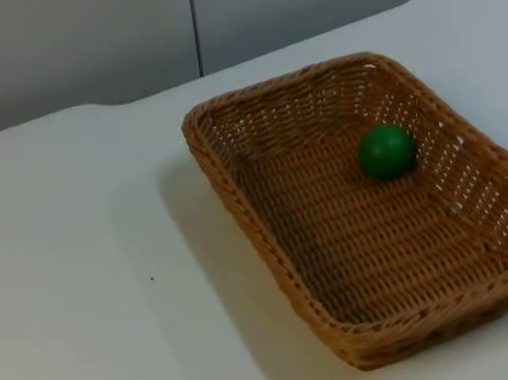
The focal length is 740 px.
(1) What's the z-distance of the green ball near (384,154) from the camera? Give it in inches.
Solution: around 23.7in
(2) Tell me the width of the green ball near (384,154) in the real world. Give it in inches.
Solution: around 1.7in
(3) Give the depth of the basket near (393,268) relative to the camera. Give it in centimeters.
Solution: around 56.0cm
